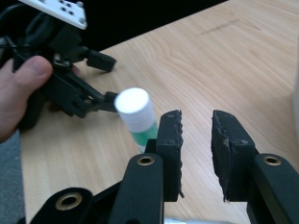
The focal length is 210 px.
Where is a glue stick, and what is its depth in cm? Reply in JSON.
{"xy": [135, 112], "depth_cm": 14.9}
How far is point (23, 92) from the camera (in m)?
0.207
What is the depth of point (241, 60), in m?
0.316
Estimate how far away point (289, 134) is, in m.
0.230
